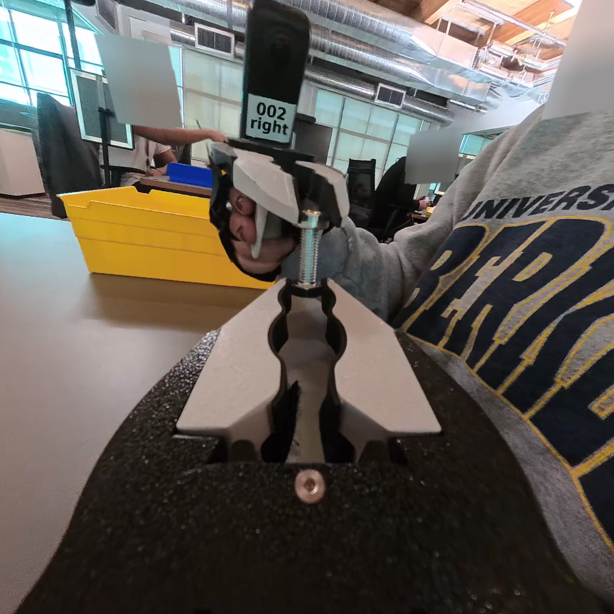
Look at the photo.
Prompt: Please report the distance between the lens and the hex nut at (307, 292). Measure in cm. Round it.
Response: 13 centimeters.

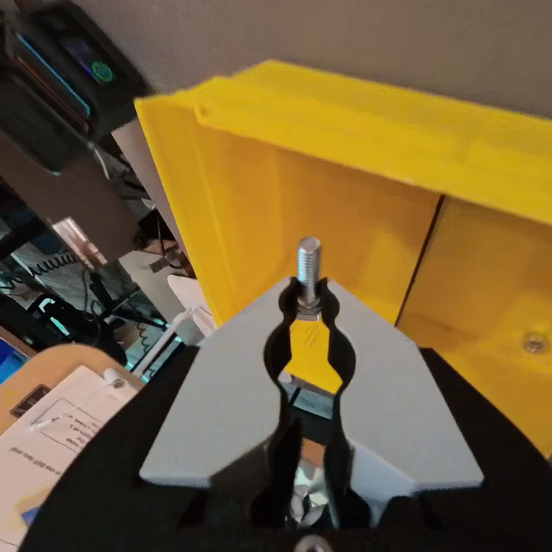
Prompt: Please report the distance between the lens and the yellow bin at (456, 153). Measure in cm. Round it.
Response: 14 centimeters.

